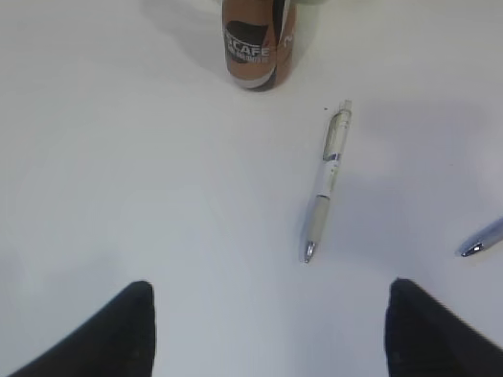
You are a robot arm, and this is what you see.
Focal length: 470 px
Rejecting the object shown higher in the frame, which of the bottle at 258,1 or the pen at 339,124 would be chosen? the pen
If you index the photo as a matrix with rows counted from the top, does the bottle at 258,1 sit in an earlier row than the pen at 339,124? yes
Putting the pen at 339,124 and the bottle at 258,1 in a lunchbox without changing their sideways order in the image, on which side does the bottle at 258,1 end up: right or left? left
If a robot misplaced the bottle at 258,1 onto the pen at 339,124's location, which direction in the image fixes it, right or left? left
